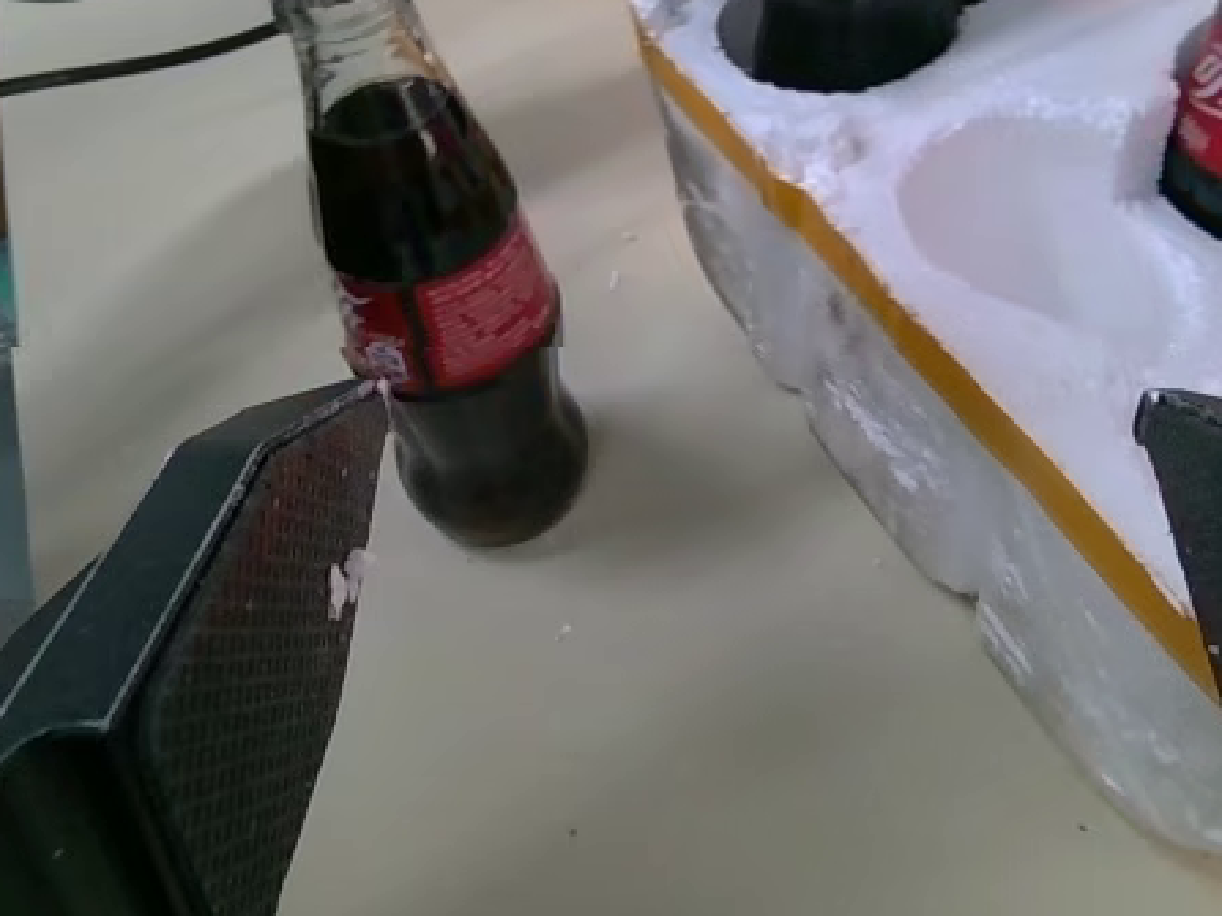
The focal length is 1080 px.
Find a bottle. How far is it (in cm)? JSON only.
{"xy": [446, 291], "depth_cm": 24.4}
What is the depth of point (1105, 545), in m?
0.187
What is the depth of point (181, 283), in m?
0.413
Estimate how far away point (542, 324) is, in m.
0.267
